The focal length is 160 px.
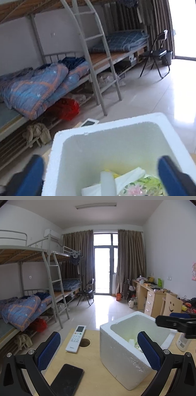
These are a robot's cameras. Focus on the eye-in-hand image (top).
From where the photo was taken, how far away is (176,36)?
307.5 cm

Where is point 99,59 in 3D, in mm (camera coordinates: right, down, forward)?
(16, -554, 2293)

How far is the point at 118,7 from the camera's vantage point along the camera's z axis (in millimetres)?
3385

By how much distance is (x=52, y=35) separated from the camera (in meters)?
2.546

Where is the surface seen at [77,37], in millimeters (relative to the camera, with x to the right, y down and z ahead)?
(-405, -1184, 2973)

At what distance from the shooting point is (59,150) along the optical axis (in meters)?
0.214

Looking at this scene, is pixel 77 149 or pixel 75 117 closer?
pixel 77 149

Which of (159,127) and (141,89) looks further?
(141,89)

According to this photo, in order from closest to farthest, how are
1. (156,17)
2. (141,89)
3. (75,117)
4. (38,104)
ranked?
(38,104), (75,117), (141,89), (156,17)

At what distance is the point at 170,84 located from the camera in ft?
7.455

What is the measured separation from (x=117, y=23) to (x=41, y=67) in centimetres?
234.1

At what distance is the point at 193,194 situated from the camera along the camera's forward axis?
63 millimetres

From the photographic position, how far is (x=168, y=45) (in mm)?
3145

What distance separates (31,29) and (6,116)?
5.074 feet

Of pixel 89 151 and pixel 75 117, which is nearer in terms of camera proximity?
pixel 89 151

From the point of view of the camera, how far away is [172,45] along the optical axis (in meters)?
3.112

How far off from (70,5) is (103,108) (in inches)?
78.66

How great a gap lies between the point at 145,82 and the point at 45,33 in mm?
1830

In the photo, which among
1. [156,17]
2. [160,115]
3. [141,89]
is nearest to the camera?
[160,115]

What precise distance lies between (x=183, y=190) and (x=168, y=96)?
2.106 m

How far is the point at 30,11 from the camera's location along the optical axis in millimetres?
1903

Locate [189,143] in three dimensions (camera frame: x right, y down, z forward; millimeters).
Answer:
(825, 389, 1231)

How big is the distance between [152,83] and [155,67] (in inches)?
29.58
